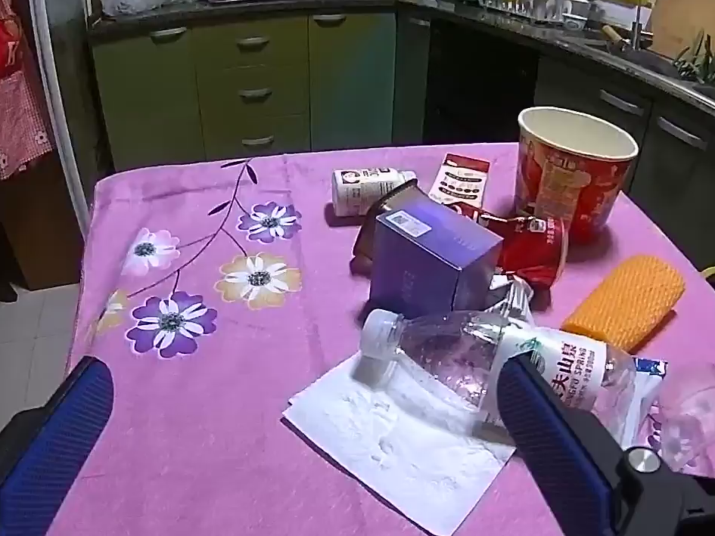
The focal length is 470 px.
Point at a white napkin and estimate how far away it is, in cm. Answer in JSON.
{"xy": [423, 452], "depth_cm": 25.2}
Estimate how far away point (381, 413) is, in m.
0.28
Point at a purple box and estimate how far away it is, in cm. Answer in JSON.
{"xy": [436, 261], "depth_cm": 29.2}
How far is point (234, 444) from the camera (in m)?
0.26
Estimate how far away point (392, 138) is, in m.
2.16
